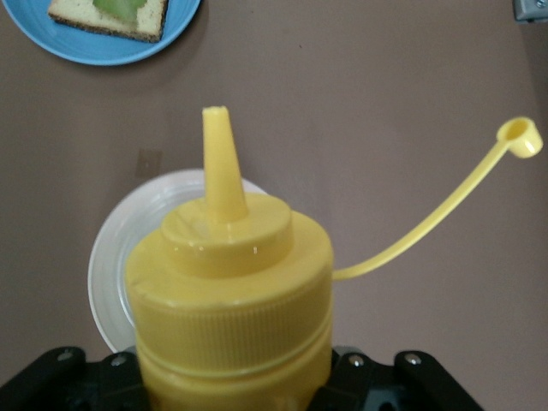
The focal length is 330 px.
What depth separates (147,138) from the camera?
0.334m

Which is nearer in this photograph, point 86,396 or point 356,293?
point 86,396

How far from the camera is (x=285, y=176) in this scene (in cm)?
33.9

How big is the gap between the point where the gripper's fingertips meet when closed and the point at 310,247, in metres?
0.158

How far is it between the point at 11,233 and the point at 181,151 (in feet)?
0.597

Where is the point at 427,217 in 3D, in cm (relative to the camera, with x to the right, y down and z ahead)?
(15.8, 1.1, 34.3)

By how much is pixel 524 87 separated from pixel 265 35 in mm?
291

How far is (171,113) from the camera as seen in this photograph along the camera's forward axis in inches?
13.29

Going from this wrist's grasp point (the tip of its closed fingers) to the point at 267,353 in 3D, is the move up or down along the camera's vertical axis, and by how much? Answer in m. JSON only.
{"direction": "up", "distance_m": 0.025}

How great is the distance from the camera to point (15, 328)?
31.4cm

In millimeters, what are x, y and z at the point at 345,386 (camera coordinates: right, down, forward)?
(20, 52, 96)

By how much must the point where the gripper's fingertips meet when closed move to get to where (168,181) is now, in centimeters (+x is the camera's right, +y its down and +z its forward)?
(-8.9, -8.4, 14.4)

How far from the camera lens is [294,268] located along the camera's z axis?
3.41 inches

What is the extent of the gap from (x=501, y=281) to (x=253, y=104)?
31.8 centimetres

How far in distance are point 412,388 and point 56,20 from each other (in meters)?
0.422

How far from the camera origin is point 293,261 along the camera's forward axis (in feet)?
0.295

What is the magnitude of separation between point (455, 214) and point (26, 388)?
1.201 feet

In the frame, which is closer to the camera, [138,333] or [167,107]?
[138,333]

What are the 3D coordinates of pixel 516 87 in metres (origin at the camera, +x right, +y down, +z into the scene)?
(0.266, -0.132, 0.363)

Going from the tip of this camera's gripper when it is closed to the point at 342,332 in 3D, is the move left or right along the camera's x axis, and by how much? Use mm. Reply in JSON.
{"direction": "right", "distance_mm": 78}

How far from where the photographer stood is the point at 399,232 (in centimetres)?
34.2

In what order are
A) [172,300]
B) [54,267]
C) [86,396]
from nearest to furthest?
[172,300]
[86,396]
[54,267]

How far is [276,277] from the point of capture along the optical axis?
0.268 ft

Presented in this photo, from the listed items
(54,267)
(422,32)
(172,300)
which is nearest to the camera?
(172,300)

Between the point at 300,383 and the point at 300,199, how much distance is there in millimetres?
259

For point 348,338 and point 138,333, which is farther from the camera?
point 348,338

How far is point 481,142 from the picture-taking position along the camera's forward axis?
0.355 metres
